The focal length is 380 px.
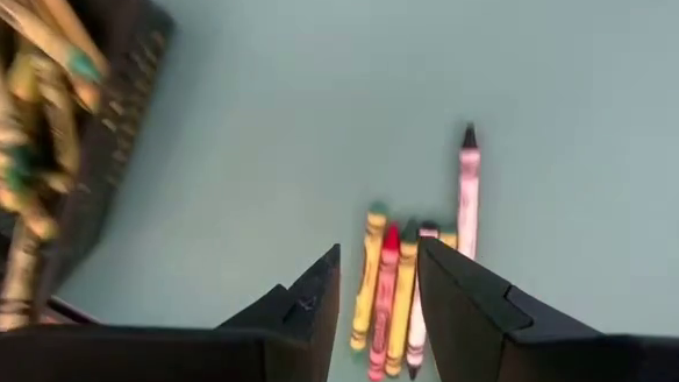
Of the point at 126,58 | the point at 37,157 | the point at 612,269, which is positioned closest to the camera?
the point at 126,58

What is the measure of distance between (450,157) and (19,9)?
0.613 feet

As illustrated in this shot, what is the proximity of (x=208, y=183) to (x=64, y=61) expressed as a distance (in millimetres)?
75

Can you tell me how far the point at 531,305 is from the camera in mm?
66

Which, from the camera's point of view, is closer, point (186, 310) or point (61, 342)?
point (61, 342)

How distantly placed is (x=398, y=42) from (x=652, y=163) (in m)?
0.123

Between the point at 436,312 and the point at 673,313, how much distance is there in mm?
173

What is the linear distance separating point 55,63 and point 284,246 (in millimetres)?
124

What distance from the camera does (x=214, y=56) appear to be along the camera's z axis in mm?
167

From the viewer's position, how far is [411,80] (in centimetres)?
16.3

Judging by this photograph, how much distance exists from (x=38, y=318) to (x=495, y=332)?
189mm

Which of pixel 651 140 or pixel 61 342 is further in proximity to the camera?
pixel 651 140

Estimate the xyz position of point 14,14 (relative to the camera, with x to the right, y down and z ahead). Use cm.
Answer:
(-12.7, -6.9, 14.4)

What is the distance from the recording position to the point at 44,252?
158mm

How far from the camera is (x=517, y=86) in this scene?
0.160 meters

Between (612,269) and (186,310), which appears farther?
(186,310)

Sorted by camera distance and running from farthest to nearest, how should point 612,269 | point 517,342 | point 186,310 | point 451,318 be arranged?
1. point 186,310
2. point 612,269
3. point 451,318
4. point 517,342

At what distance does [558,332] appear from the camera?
57 mm

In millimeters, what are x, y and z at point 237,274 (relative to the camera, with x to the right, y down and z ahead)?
(-54, 44, 198)

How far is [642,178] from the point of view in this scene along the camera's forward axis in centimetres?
16.7

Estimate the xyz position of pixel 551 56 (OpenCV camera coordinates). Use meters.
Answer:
(0.088, -0.056, 0.155)

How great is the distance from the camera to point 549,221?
0.576ft

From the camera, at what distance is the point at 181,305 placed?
20.7 cm
